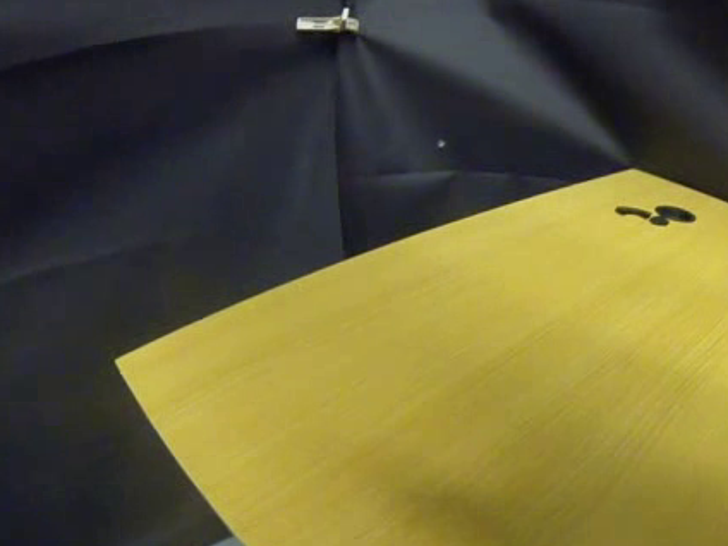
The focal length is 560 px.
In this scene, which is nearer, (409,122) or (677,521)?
(677,521)

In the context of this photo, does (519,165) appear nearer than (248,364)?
No

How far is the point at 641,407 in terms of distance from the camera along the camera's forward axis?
1.027 ft

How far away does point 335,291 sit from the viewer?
481mm

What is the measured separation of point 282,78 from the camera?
75.1 centimetres

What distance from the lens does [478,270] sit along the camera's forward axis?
19.70 inches

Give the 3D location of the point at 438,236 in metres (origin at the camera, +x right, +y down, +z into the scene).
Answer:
(0.077, -0.044, 0.576)

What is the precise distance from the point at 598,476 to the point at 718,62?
64.2 centimetres

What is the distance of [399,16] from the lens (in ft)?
2.474

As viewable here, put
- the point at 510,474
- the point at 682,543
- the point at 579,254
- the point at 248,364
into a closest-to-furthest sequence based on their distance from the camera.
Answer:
the point at 682,543
the point at 510,474
the point at 248,364
the point at 579,254

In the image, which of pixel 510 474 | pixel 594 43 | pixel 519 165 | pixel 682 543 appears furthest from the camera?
pixel 519 165

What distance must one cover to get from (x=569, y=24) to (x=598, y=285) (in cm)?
48.5

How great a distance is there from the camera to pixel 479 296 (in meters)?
0.458

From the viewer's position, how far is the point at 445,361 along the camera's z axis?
14.93 inches

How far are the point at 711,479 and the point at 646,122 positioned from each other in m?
0.642

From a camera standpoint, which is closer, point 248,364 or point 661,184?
point 248,364

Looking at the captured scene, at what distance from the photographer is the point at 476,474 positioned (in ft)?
0.917

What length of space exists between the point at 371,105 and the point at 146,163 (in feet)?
1.112

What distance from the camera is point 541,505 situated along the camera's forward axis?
9.96 inches

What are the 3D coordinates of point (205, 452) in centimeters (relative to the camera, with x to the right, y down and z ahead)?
(-10.6, 11.5, 31.9)

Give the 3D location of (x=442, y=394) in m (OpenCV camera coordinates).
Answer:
(0.049, 0.088, 0.346)

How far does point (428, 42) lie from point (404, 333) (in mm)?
567

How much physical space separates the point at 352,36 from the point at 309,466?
2.291ft
